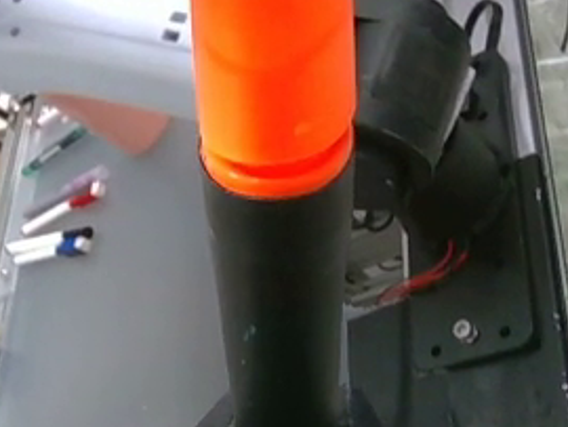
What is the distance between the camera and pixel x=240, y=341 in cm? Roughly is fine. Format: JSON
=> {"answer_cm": 10}
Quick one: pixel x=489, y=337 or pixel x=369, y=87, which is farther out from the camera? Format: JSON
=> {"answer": "pixel x=489, y=337"}
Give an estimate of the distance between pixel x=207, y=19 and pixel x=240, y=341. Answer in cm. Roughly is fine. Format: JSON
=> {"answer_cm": 4}
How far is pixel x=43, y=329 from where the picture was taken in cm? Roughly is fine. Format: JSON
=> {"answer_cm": 71}
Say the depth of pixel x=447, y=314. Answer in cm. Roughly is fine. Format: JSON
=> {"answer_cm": 44}
